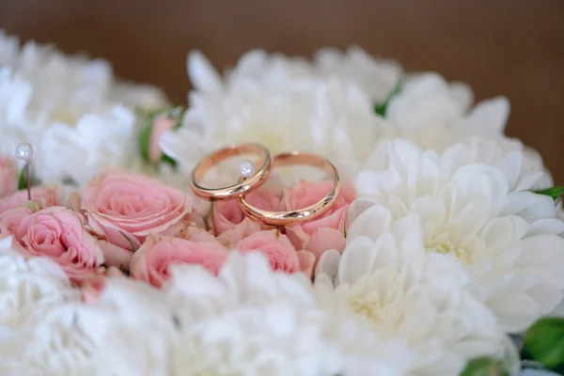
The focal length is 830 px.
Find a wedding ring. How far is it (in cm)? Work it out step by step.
Position in the image: (302, 211)
Opposite edges: (257, 221), (334, 165)
Span in the image = √((334 - 257)² + (221 - 165)²) = 95 px
Actual span ≈ 2.2 cm
Depth = focal length · actual span / span in the image = 830 · 2.2 / 95 = 19.2 cm
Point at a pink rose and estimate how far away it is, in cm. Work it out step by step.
Position in the image: (130, 211)
Opposite edges: (86, 220), (191, 198)
Span in the image = √((191 - 86)² + (220 - 198)²) = 107 px
Actual span ≈ 2.4 cm
Depth = focal length · actual span / span in the image = 830 · 2.4 / 107 = 18.6 cm
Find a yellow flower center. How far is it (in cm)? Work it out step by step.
Position in the image: (448, 250)
Opposite edges: (427, 243), (469, 257)
Span in the image = √((469 - 427)² + (257 - 243)²) = 44 px
Actual span ≈ 1.0 cm
Depth = focal length · actual span / span in the image = 830 · 1.0 / 44 = 18.9 cm
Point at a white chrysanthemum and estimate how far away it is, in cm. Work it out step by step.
Position in the image: (275, 112)
Opposite edges: (189, 108), (383, 121)
Span in the image = √((383 - 189)² + (121 - 108)²) = 194 px
Actual span ≈ 5.4 cm
Depth = focal length · actual span / span in the image = 830 · 5.4 / 194 = 23.1 cm
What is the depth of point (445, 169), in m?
0.192
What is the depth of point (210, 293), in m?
0.161
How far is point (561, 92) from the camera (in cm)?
31.9
